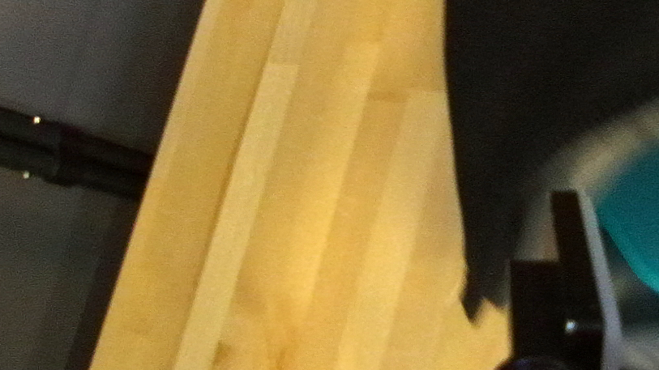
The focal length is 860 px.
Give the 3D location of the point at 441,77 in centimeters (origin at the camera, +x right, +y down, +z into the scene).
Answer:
(5.8, -5.6, 43.9)

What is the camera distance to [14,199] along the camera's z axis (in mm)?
681

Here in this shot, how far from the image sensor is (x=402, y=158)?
0.444 metres

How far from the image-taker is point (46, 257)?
703mm

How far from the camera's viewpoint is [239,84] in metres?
0.536

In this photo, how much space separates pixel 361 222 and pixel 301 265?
0.143 ft

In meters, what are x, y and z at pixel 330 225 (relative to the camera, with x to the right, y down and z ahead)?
(0.002, 0.022, 0.465)

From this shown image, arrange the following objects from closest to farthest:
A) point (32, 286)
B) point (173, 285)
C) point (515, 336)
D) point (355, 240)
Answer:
point (515, 336) < point (355, 240) < point (173, 285) < point (32, 286)

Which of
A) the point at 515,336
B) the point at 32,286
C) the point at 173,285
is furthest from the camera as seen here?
the point at 32,286

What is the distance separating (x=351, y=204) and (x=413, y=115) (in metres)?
0.058

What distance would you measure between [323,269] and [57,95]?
1.088ft

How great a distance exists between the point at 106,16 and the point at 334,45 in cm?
28.5

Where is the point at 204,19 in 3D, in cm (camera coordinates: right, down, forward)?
(-7.7, -10.7, 57.3)

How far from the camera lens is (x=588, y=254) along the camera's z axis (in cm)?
12.1

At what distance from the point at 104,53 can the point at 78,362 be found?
0.245 meters

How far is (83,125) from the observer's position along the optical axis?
2.347 feet

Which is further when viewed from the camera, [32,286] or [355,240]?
[32,286]

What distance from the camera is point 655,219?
24.8 cm

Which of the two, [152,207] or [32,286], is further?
[32,286]

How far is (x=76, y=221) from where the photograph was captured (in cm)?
71.5

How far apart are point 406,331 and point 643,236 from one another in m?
0.185

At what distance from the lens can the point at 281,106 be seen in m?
0.509
